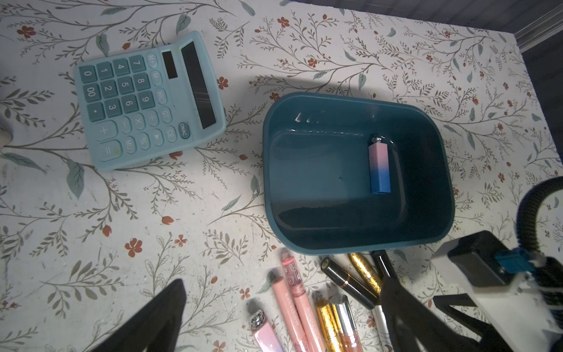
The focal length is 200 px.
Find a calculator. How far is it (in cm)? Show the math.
Pixel: (151, 105)
Opposite edges: (82, 120), (215, 82)
Size in the image = sqrt((215 - 82)^2 + (120 - 82)^2) = 138 px
True size ≈ 14.5 cm
Distance from the camera = focal length * true size / size in the image = 200 * 14.5 / 138 = 21.0 cm
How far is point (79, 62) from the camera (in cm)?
22.8
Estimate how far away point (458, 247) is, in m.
0.169
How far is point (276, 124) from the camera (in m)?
0.251
